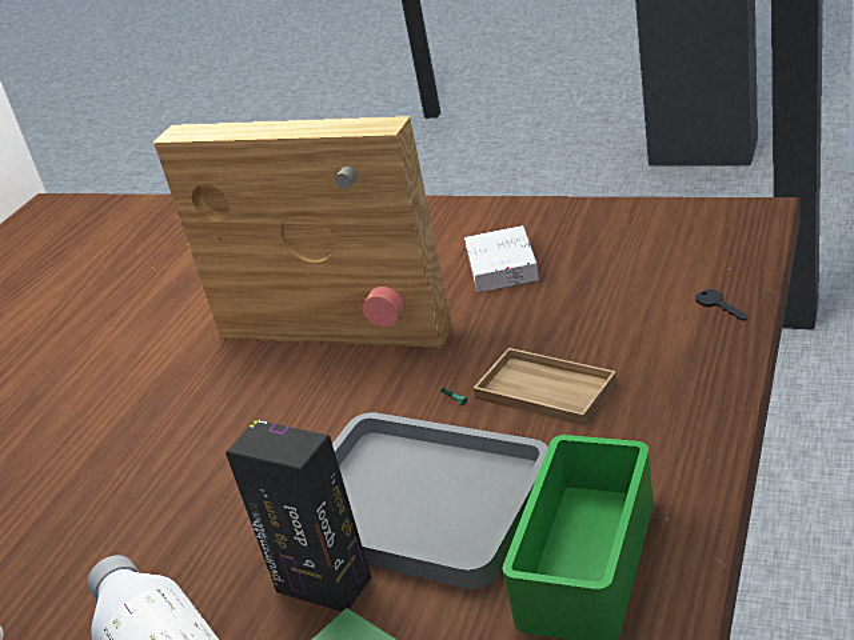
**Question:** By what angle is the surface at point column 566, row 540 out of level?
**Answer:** 0°

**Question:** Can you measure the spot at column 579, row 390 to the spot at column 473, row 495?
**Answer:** 13 cm

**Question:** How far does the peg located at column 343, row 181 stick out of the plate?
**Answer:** 1 cm

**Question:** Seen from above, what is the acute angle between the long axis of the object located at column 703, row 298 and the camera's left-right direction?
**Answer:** 61°

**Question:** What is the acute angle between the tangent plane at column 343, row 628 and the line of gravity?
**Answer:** 90°

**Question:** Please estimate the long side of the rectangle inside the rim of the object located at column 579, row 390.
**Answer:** 9 cm

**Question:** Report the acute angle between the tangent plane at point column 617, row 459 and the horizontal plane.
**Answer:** 90°

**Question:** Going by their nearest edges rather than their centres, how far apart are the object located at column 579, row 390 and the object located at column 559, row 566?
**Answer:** 6 cm

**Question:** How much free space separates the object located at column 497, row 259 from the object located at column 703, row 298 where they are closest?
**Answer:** 13 cm

